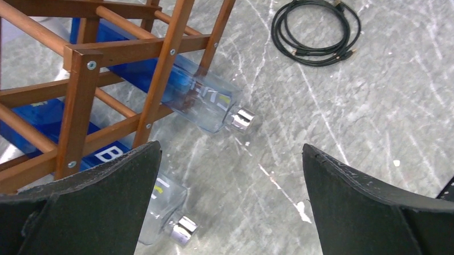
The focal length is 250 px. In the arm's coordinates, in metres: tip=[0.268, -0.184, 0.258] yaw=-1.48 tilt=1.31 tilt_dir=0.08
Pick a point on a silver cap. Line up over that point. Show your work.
Silver cap: at (244, 116)
Going straight down, the gripper lands at: (233, 197)
Offset right in the image ≈ 0.013 m
Offset up in the image ≈ 0.093 m
Image right, in the arm's axes = (cos(yaw), sin(yaw)) = (cos(-1.48), sin(-1.48)) = (0.091, -0.996)
Image up, in the arm's axes = (-sin(yaw), cos(yaw)) = (0.996, 0.091)
Move = offset right * image right + offset up * image up = 0.013 * (0.091, -0.996) + 0.093 * (0.996, 0.091) = (0.094, -0.004) m
Target = tip + move = (0.268, -0.184) + (0.094, -0.004) = (0.362, -0.188) m
Distance to move = sqrt(0.094^2 + (-0.004)^2) = 0.094 m
Lined up before the move (within 0.02 m)? 0.094 >= 0.02, so no
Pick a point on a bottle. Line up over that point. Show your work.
Bottle: at (166, 223)
Going straight down, the gripper lands at: (233, 197)
Offset right in the image ≈ -0.076 m
Offset up in the image ≈ -0.039 m
Image right, in the arm's axes = (cos(yaw), sin(yaw)) = (cos(-1.48), sin(-1.48)) = (0.091, -0.996)
Image up, in the arm's axes = (-sin(yaw), cos(yaw)) = (0.996, 0.091)
Move = offset right * image right + offset up * image up = -0.076 * (0.091, -0.996) + (-0.039) * (0.996, 0.091) = (-0.046, 0.072) m
Target = tip + move = (0.268, -0.184) + (-0.046, 0.072) = (0.222, -0.112) m
Distance to move = sqrt((-0.046)^2 + 0.072^2) = 0.085 m
Lined up before the move (within 0.02 m)? 0.085 >= 0.02, so no
